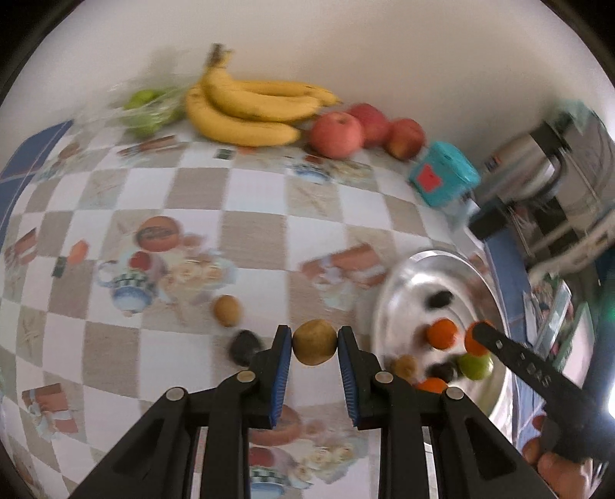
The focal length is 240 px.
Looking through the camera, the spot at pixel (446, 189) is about 30 cm away.
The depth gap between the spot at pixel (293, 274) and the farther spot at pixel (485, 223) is 5 cm.
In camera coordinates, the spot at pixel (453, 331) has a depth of 21 cm.
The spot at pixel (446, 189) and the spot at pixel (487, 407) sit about 31 cm from each other.
